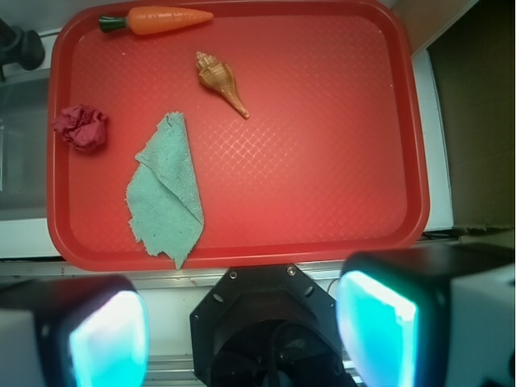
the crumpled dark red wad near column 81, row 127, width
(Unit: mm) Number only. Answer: 50
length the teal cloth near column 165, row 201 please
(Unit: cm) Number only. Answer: 13.7
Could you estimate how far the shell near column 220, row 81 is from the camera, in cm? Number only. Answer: 26.7
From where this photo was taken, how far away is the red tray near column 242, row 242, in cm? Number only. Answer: 28.3
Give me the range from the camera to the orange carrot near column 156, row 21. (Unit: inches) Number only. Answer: 10.9
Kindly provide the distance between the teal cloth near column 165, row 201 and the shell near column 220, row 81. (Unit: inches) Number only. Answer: 5.3
